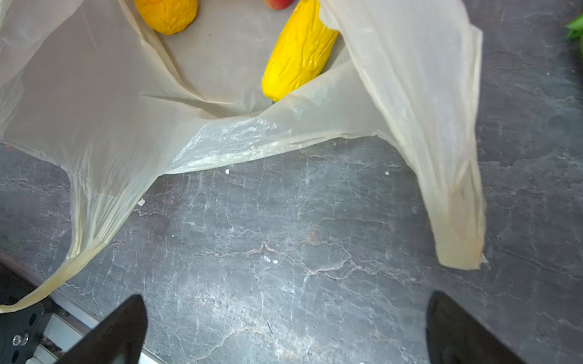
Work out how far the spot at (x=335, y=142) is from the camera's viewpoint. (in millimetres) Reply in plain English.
Looking through the camera, the spot at (x=335, y=142) is about 278 mm away.

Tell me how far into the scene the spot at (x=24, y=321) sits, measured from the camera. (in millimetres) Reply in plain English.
The distance from the camera to the spot at (x=24, y=321) is 302 mm.

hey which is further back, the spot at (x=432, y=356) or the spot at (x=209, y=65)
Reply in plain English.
Of the spot at (x=432, y=356) and the spot at (x=209, y=65), the one sitting further away is the spot at (x=209, y=65).

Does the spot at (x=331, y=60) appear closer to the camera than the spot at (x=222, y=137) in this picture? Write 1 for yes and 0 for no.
0

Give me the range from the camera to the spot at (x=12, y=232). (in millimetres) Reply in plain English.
The spot at (x=12, y=232) lies at roughly 337 mm from the camera.

